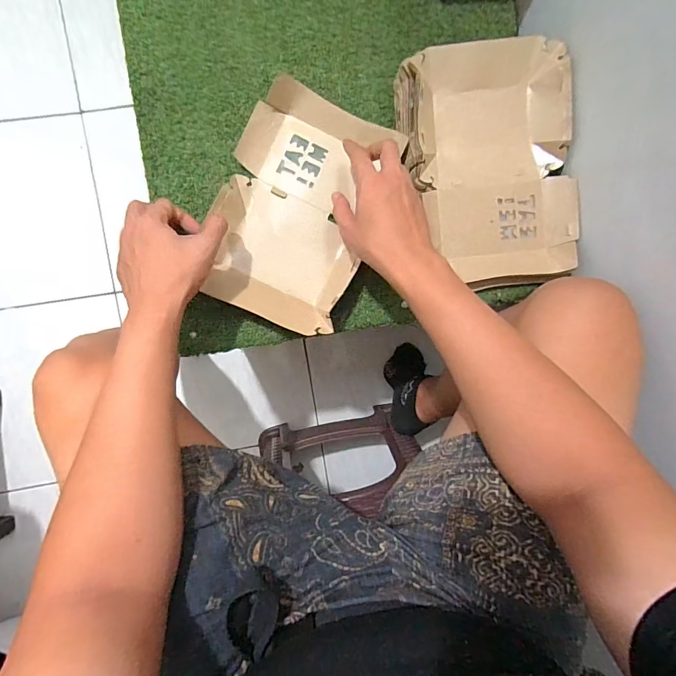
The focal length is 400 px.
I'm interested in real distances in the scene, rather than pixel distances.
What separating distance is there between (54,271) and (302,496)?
2.701 ft

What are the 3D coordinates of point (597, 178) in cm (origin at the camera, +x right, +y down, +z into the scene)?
(32.1, -19.8, 50.1)

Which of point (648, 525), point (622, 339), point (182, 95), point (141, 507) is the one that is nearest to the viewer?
point (648, 525)

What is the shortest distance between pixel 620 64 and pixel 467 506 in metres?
0.513

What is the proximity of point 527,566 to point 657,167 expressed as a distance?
43.3 centimetres

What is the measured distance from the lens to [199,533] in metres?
0.381

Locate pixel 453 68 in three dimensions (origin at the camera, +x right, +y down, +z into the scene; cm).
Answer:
(14.6, -34.1, 51.2)

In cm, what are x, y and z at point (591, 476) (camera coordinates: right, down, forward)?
(19.4, 10.6, 30.9)

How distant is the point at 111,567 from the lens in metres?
0.298

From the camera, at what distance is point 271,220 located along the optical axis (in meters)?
0.531

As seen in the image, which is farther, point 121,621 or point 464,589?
point 464,589

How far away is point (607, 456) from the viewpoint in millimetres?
314

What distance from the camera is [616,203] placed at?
482 millimetres

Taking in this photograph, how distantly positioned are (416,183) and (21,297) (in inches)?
36.33

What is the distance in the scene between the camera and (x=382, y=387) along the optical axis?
3.243ft

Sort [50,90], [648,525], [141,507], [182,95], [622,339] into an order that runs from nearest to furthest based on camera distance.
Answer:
[648,525] < [141,507] < [622,339] < [182,95] < [50,90]

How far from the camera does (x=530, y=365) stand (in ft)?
1.154

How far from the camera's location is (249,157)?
0.516m

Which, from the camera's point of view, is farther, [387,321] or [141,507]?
[387,321]

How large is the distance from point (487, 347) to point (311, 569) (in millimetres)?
279

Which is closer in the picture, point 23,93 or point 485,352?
point 485,352

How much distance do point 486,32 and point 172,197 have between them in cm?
48.7

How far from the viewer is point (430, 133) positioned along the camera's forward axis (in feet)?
1.721
